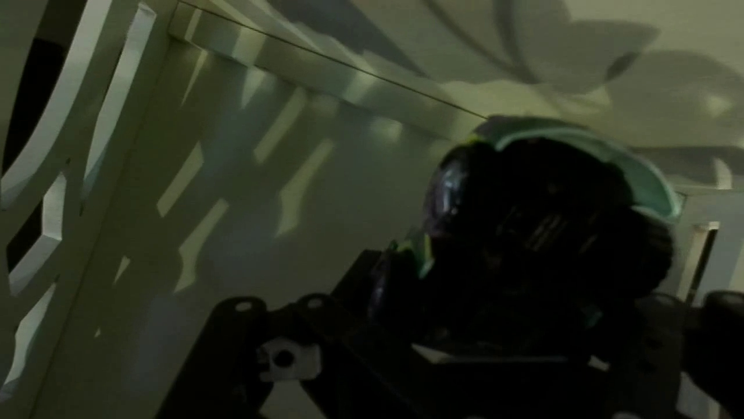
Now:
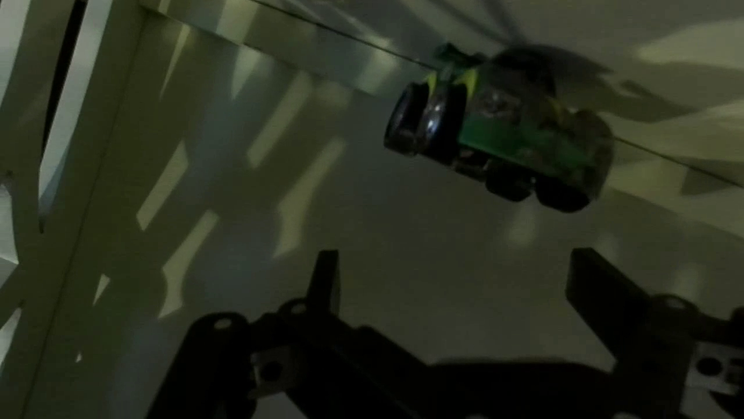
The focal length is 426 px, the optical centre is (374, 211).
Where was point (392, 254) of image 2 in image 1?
[373, 232]
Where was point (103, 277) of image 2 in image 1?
[124, 258]
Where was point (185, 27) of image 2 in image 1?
[203, 52]
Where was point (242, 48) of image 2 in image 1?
[251, 68]
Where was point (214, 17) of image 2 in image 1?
[230, 44]
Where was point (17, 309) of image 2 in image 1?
[53, 284]
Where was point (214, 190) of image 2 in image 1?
[225, 182]
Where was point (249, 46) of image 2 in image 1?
[257, 67]
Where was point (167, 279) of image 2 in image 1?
[182, 257]
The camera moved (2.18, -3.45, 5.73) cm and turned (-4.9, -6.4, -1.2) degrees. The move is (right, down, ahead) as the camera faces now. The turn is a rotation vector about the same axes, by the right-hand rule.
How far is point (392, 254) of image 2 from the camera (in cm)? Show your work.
Match in image 1: (373, 232)
Lens distortion: small
With the camera's turn undone = (373, 232) rotated by (4.9, 6.4, 1.2) degrees = (421, 196)
Parallax in y = 196 - 254 = -58 px
Pixels from centre = 196 - 211 = -15 px
Depth = (focal length · move down - pixels from centre · move ahead) / parallax = (426 · (-3.45) - (-15) · 5.73) / (-58) = (-1469.7 - (-85.95)) / (-58) = -1383.75 / (-58) = 23.9 cm
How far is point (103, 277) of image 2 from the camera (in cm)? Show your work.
Match in image 1: (124, 258)
Lens distortion: small
With the camera's turn undone = (124, 258) rotated by (4.9, 6.4, 1.2) degrees = (185, 215)
Parallax in x = 185 - 103 = 82 px
Pixels from centre = 185 - 374 = -189 px
Depth = (focal length · move right - pixels from centre · move ahead) / parallax = (426 · 2.18 - (-189) · 5.73) / 82 = (928.68 - (-1082.97)) / 82 = 2011.65 / 82 = 24.5 cm
